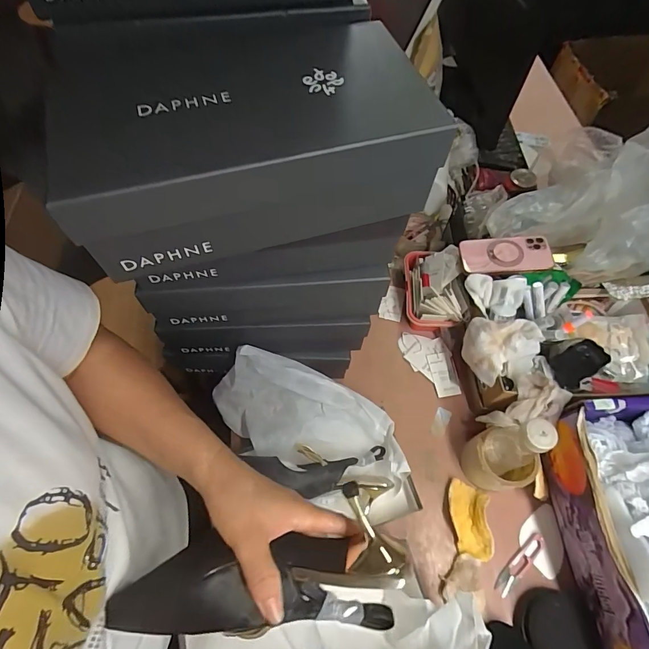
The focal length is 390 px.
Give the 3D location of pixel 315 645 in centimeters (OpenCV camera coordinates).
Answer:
(-1.2, 42.6, 51.6)

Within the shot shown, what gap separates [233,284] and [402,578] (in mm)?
331

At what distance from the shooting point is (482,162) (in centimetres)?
93.7

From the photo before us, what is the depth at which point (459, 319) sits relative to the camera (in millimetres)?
687

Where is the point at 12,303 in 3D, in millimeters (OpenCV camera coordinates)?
(-205, -14, 255)

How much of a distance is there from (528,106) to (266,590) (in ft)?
3.956

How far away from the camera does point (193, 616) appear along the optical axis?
292 mm

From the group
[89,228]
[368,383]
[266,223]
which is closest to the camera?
[89,228]

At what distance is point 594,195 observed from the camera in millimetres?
595

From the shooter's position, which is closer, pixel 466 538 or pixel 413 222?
pixel 466 538

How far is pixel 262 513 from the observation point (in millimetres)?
307

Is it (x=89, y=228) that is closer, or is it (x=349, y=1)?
(x=89, y=228)

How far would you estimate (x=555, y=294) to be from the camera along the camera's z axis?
2.110ft

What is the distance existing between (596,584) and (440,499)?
21.1 cm

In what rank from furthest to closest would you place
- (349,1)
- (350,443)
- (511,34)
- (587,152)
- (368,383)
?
(511,34), (587,152), (368,383), (350,443), (349,1)

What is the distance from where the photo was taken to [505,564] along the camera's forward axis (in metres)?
0.571

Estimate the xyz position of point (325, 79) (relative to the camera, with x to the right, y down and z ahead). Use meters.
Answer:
(0.001, -0.203, 0.321)

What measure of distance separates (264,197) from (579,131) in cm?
78.4

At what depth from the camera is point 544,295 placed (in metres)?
0.629

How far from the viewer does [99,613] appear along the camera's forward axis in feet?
0.953

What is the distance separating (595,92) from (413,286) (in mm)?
1475

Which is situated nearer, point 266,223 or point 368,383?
point 266,223

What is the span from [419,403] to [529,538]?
24.9cm
